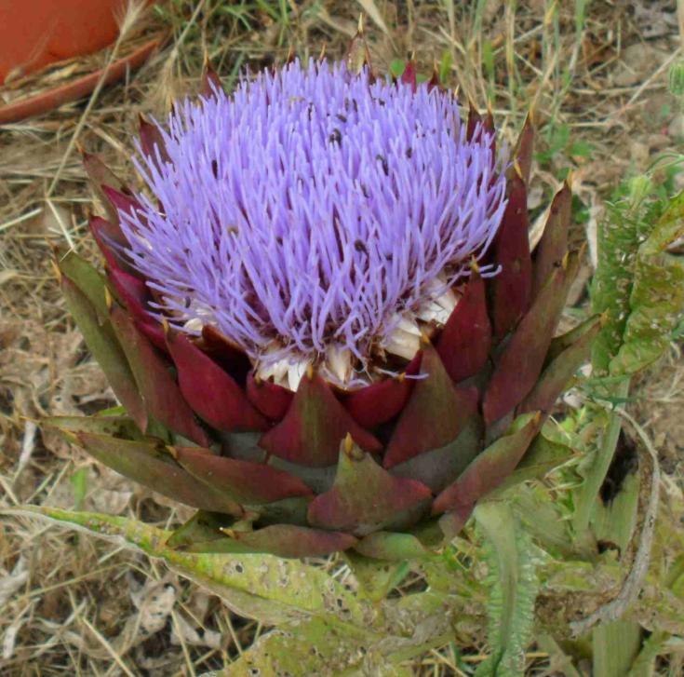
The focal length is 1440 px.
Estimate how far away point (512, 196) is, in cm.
30.4
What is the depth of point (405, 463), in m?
0.30
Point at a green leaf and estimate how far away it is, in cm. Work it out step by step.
Pixel: (234, 575)
Opposite edges: (6, 511), (371, 631)
Size in pixels = sqrt((371 - 6)^2 + (631 - 511)^2) = 384 px
Real size ≈ 9.5 cm
Distance from the camera = focal length * real size / size in pixels = 1440 * 9.5 / 384 = 35.6 cm
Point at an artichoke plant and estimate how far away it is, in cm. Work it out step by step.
Pixel: (324, 314)
Opposite edges: (104, 463), (529, 172)
Size in pixels = sqrt((529 - 104)^2 + (463 - 172)^2) = 515 px
Real size ≈ 10.8 cm
Distance from the camera = focal length * real size / size in pixels = 1440 * 10.8 / 515 = 30.2 cm
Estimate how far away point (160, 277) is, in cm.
31.4
